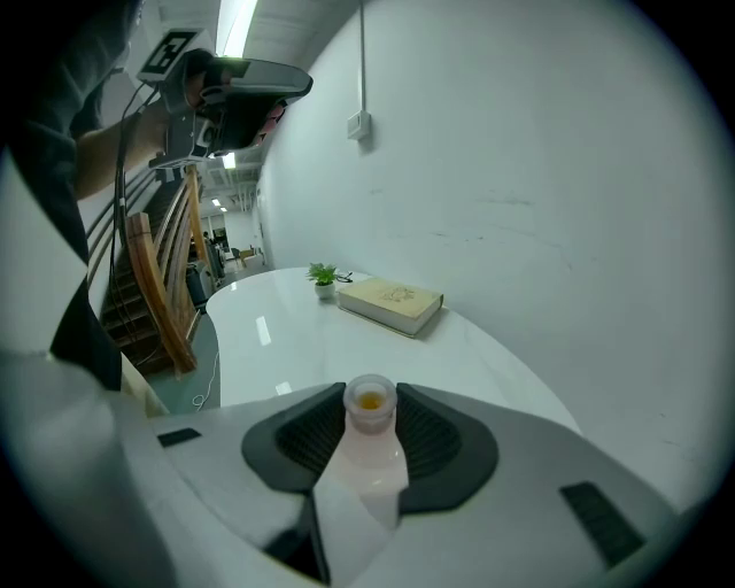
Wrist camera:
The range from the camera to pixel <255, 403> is 16.8 cm.
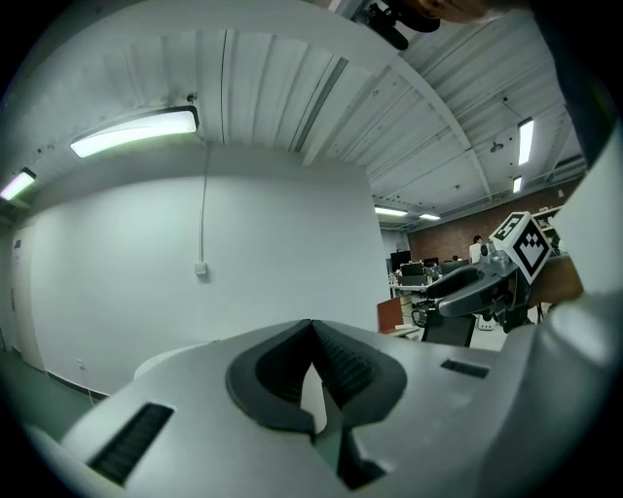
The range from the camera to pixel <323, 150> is 157.3 cm.
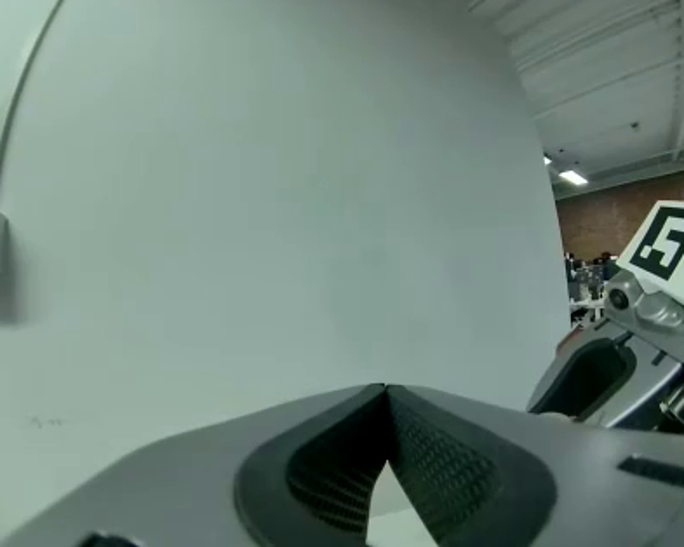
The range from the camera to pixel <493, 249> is 78.0 cm.
